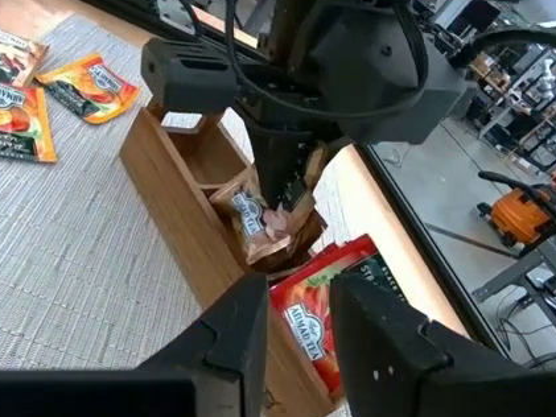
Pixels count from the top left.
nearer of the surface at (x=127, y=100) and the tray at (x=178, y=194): The tray at (x=178, y=194).
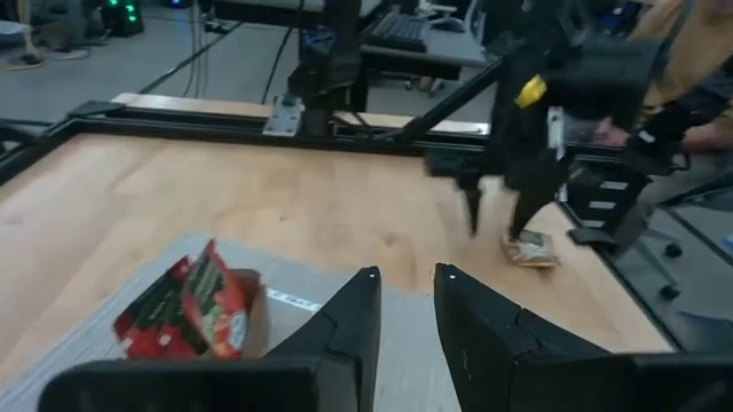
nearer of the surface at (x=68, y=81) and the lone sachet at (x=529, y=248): The lone sachet at (x=529, y=248).
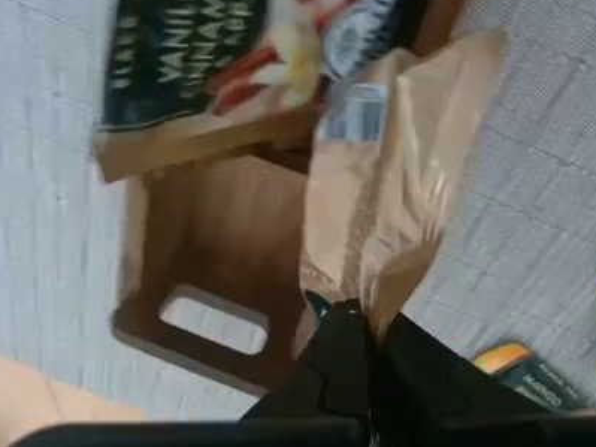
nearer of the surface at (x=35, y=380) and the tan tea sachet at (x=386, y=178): The tan tea sachet at (x=386, y=178).
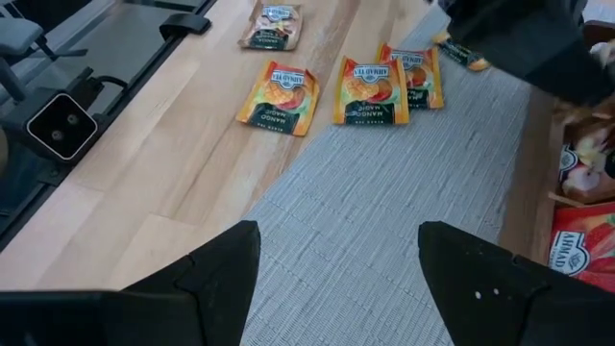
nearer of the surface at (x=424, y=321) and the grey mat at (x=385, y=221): The surface at (x=424, y=321).
